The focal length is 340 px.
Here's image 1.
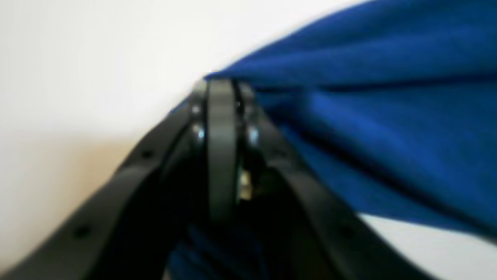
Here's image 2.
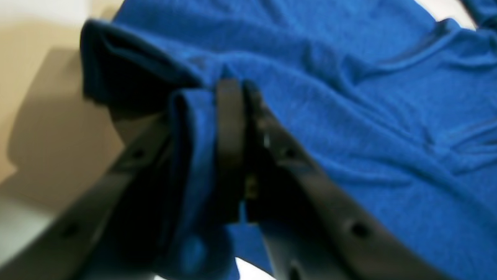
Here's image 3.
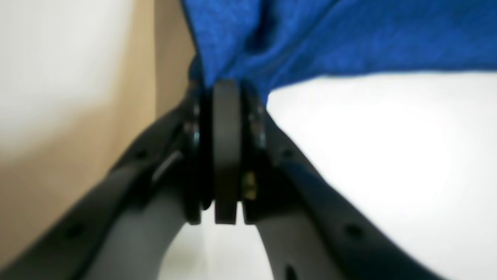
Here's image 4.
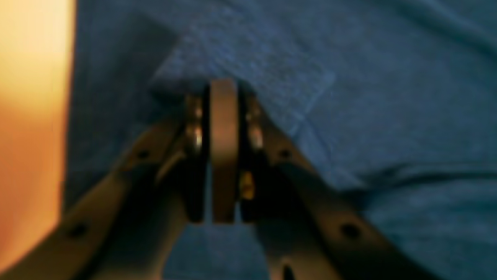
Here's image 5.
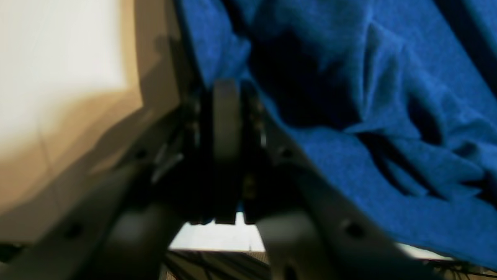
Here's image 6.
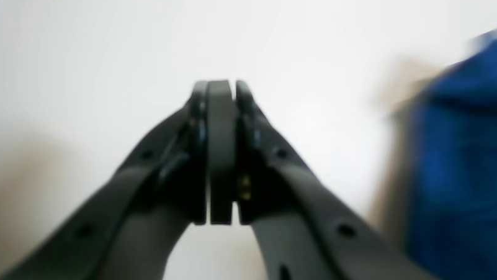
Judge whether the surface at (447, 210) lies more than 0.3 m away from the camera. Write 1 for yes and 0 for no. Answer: 0
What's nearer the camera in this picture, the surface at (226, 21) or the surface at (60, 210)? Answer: the surface at (60, 210)
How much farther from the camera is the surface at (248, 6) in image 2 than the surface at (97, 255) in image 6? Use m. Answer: 0.145 m
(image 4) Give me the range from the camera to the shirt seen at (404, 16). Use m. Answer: 0.191 m
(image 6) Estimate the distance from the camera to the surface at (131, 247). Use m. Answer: 0.068 m
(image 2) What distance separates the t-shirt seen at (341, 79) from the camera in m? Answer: 0.229 m
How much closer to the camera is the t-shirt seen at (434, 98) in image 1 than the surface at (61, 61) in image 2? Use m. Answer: 0.030 m
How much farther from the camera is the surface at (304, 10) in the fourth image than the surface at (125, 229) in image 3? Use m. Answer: 0.120 m
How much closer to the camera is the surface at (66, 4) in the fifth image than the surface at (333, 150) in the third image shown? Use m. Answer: 0.049 m
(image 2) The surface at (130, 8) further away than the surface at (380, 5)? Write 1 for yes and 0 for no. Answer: 0
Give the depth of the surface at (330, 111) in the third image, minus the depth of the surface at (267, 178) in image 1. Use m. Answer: 0.076 m
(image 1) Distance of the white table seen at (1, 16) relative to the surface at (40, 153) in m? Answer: 0.063 m
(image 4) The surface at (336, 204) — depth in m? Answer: 0.073 m
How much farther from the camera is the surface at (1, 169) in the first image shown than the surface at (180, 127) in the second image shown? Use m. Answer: 0.042 m
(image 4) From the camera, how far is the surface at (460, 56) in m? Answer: 0.196 m
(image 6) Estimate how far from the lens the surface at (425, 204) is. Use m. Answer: 0.223 m
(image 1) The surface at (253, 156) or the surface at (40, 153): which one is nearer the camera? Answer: the surface at (253, 156)
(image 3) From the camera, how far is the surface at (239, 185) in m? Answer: 0.103 m
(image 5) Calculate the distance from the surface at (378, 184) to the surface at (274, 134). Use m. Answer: 0.101 m
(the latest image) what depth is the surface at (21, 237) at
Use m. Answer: 0.220 m
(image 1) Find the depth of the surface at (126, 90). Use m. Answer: 0.122 m
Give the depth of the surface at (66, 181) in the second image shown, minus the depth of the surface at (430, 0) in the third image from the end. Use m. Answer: -0.050 m
